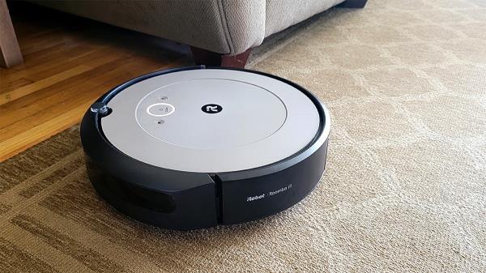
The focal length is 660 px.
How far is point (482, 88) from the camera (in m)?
1.310
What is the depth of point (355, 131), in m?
1.122
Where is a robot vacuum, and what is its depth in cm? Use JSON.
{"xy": [205, 146], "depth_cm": 88.3}
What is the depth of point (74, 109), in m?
1.184
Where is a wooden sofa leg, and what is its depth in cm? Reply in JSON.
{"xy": [219, 58], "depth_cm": 128.2}
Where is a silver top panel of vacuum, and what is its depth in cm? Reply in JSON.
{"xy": [210, 121], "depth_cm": 93.5}
